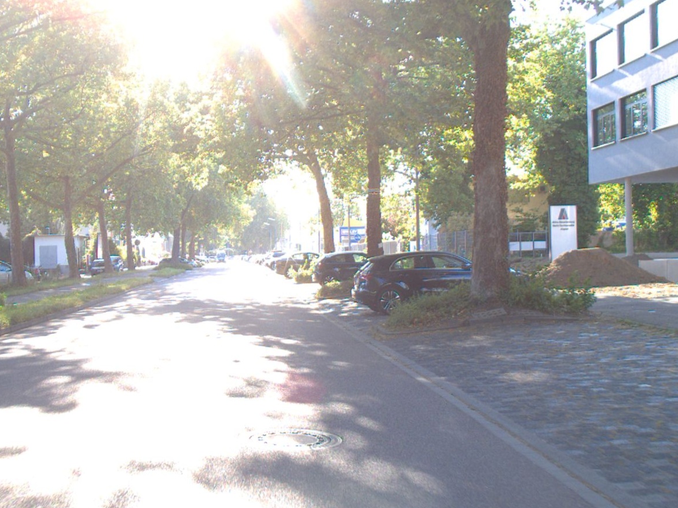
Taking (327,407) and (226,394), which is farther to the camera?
(226,394)

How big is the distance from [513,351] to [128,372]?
541cm

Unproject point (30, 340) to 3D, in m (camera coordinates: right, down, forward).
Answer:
(-5.73, 1.54, 16.99)

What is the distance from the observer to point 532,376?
1090 centimetres

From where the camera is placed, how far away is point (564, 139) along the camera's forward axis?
74.9m

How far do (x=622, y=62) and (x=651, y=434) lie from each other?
39691mm

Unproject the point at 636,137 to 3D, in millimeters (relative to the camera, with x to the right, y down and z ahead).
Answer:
(13349, -5030, 43397)

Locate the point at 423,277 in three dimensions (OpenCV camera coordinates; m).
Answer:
(2.04, 0.54, 22.91)

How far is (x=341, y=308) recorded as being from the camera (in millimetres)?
24470

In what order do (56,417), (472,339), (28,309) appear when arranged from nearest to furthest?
(56,417) → (472,339) → (28,309)

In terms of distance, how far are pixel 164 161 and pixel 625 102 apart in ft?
99.1

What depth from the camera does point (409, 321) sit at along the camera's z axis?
17.6 m

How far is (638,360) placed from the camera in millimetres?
11683

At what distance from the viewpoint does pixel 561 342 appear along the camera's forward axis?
14096 mm

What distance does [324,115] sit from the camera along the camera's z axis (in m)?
38.1

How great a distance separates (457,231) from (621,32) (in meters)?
16.3

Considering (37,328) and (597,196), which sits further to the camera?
(597,196)

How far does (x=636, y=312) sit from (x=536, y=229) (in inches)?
2493

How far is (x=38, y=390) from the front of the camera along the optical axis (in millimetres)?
10083

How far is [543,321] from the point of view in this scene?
55.5 ft

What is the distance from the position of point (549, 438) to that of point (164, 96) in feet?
138

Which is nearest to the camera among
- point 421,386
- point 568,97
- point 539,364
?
point 421,386
